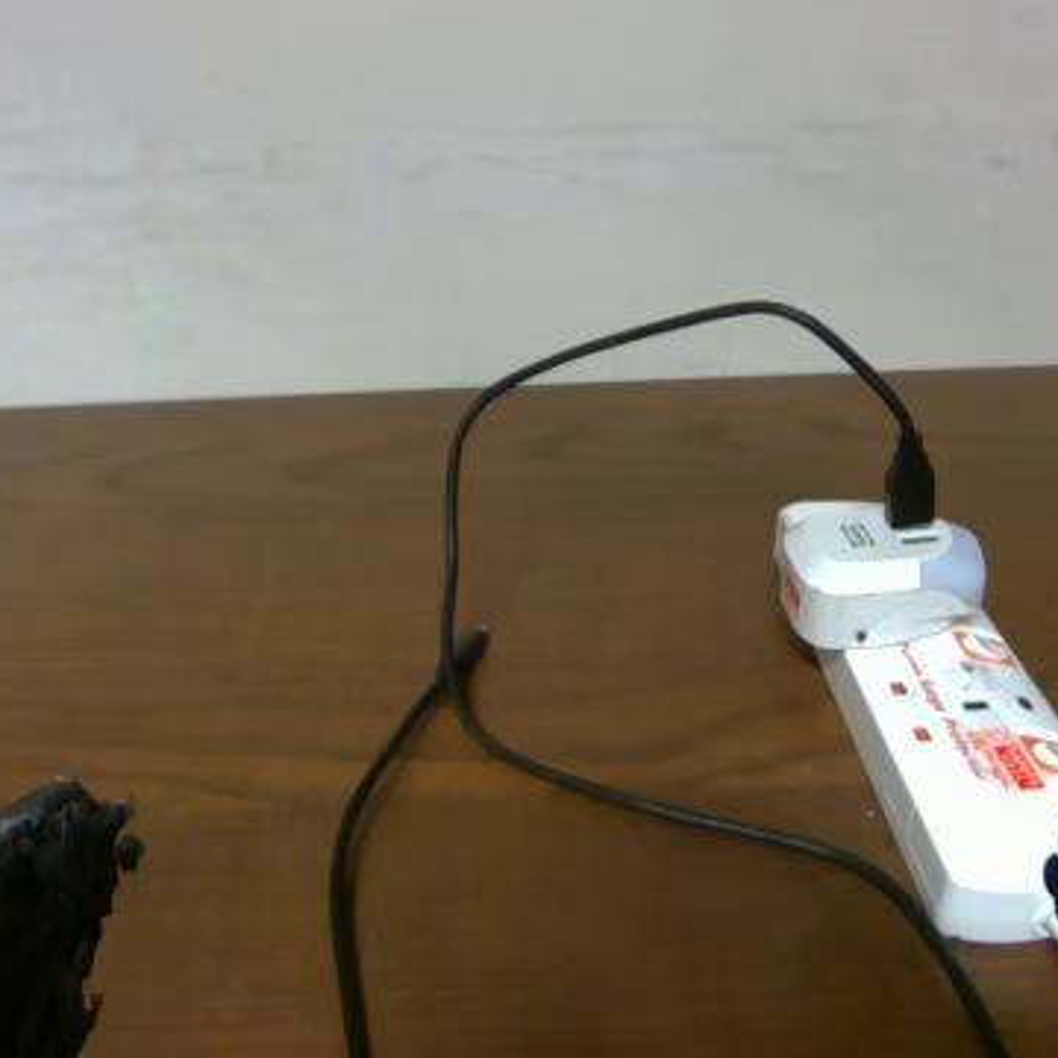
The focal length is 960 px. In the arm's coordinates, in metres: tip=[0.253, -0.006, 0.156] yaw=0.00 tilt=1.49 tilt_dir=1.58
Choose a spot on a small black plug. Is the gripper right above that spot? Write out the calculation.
Small black plug: pixel (912, 474)
Where the gripper would land: below the picture
Error right in the picture ≈ 0.117 m
Error up in the picture ≈ 0.243 m
Picture right, in the arm's axes = (cos(yaw), sin(yaw)) = (cos(0.00), sin(0.00)) = (1.000, 0.000)
Picture up, in the arm's axes = (-sin(yaw), cos(yaw)) = (0.000, 1.000)
Move = error right × picture right + error up × picture up = 0.117 × (1.000, 0.000) + 0.243 × (0.000, 1.000) = (0.117, 0.243) m
New position = tip + move = (0.253, -0.006) + (0.117, 0.243) = (0.370, 0.237) m
Length of the move = √(0.117² + 0.243²) = 0.270 m
Lined up (within 0.02 m)? 0.270 ≥ 0.02, so no
